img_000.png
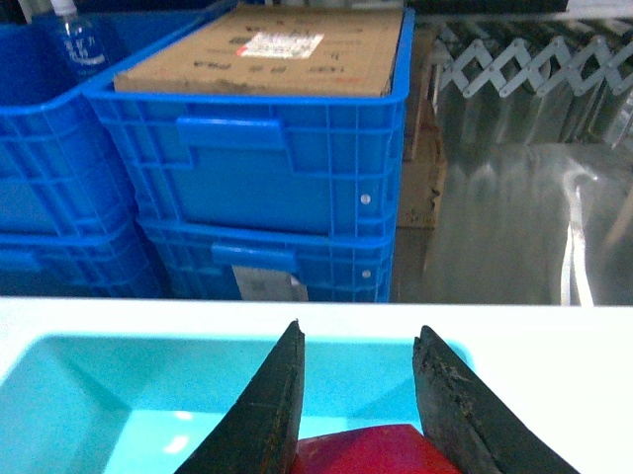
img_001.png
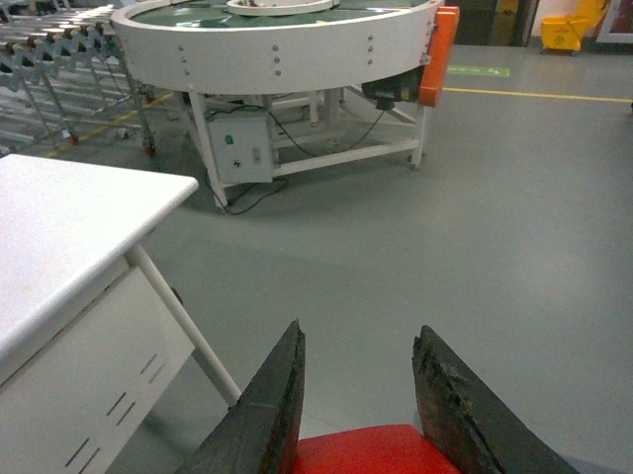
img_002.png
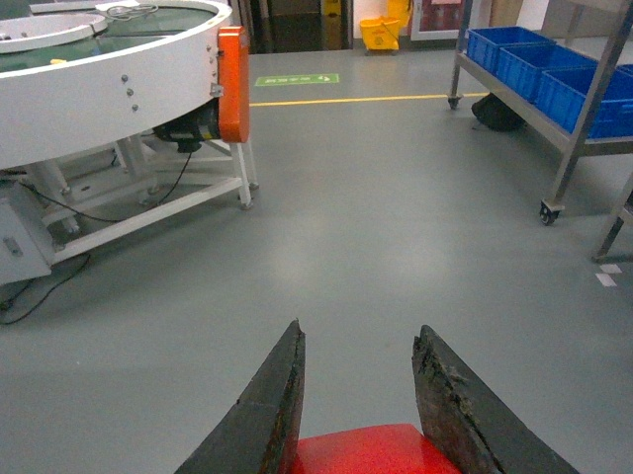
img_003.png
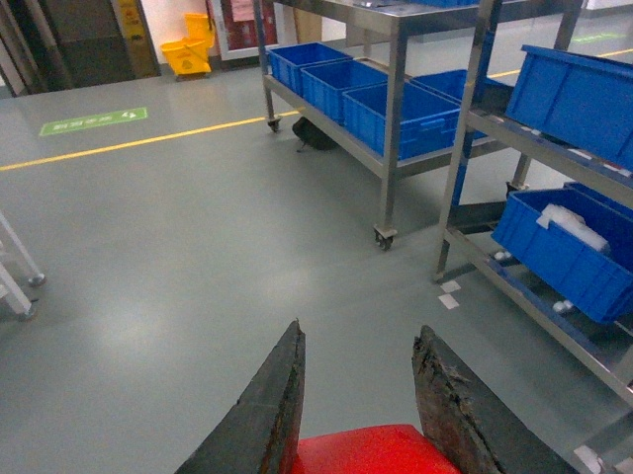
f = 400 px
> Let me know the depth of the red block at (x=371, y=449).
8.3 cm
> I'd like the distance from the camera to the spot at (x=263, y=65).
251.5 cm
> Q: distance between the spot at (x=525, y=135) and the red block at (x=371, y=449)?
108.1 cm
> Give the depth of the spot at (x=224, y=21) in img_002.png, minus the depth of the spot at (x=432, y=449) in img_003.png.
149.8 cm
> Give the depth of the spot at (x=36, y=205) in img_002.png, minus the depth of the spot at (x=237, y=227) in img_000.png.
109.8 cm
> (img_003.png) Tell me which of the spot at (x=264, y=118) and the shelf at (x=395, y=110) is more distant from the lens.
The spot at (x=264, y=118)
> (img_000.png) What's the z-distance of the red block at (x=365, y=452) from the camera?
7.7 cm
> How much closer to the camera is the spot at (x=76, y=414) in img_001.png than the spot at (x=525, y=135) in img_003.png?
31.1 cm
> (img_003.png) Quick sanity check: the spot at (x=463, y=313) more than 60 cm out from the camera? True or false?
True
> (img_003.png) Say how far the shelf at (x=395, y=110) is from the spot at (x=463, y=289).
71.7 cm
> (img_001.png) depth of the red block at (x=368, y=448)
8.1 cm
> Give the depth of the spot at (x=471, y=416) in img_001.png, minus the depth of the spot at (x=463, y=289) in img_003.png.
-144.5 cm
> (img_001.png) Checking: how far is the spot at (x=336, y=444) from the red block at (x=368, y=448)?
0.7 cm
